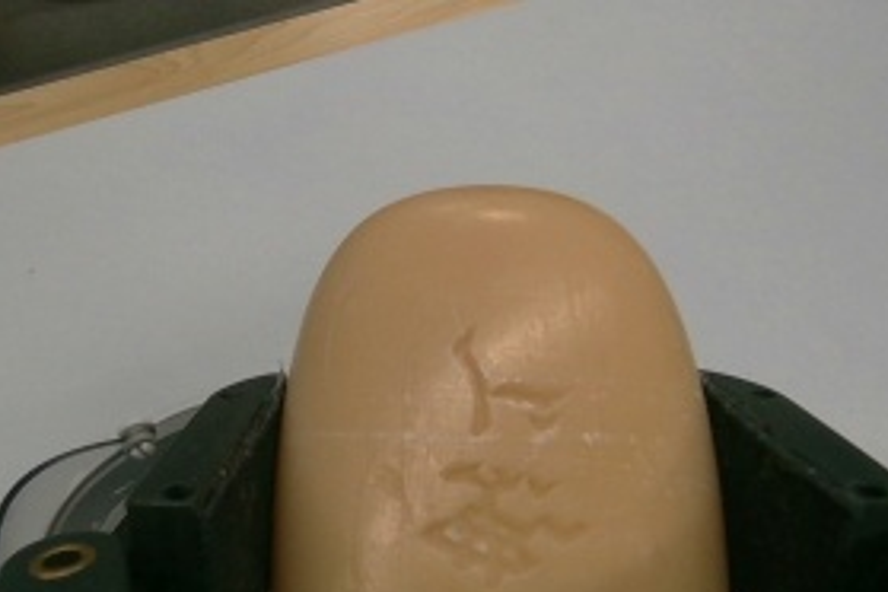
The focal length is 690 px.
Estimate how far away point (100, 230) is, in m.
0.303
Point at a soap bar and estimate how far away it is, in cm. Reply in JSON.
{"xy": [501, 577], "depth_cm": 6.8}
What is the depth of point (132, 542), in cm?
6.5
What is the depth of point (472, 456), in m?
0.072
